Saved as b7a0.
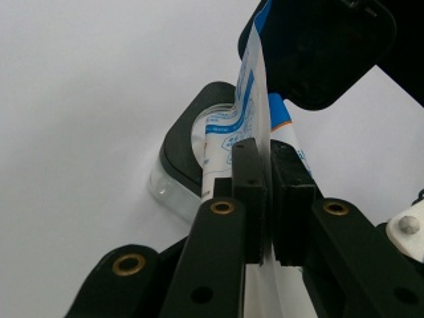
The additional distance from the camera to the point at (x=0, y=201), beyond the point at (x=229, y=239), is 13 cm.
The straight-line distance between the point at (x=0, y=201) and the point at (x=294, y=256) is 20 cm.
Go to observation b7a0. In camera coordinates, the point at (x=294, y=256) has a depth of 8 cm.
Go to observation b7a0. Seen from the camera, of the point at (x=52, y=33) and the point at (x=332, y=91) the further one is the point at (x=52, y=33).
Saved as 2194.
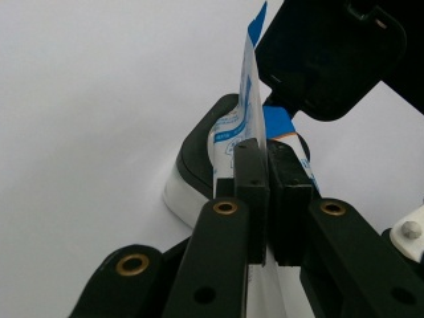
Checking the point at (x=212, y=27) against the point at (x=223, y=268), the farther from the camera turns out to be the point at (x=212, y=27).
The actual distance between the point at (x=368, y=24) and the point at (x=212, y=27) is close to 23 cm.
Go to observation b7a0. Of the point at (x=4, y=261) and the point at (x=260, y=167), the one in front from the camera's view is the point at (x=260, y=167).
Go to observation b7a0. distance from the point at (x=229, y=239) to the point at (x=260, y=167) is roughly 3 cm
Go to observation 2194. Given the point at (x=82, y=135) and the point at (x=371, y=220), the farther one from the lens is the point at (x=371, y=220).
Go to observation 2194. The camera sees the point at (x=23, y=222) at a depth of 20 cm.
